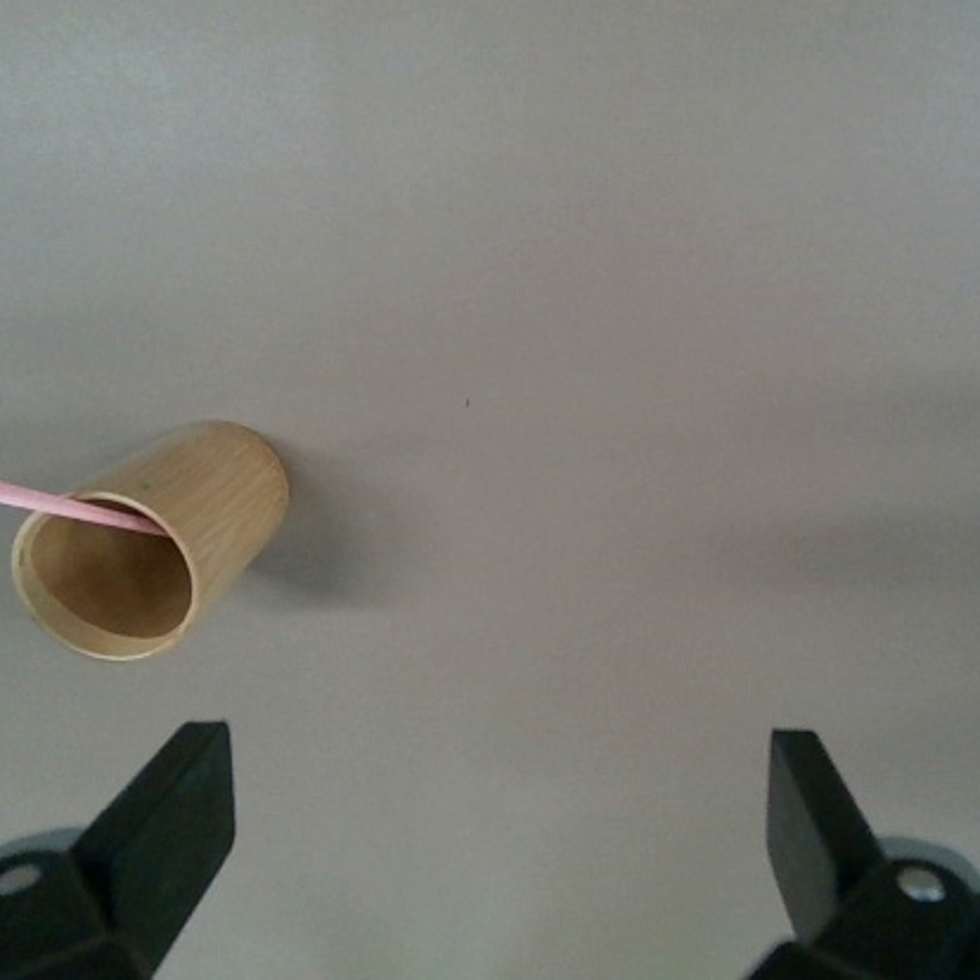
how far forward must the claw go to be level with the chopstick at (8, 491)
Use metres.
approximately 0.192 m

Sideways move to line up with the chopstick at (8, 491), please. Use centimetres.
left by 20.4 cm

